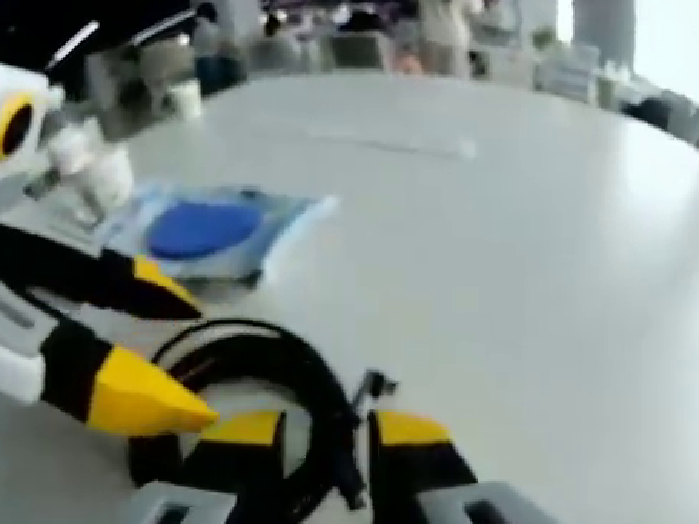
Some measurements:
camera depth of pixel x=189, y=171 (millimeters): 374
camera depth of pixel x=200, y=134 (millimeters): 512
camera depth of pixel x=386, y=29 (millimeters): 1704
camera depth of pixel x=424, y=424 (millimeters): 91
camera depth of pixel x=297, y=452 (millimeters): 125
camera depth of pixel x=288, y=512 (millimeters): 98
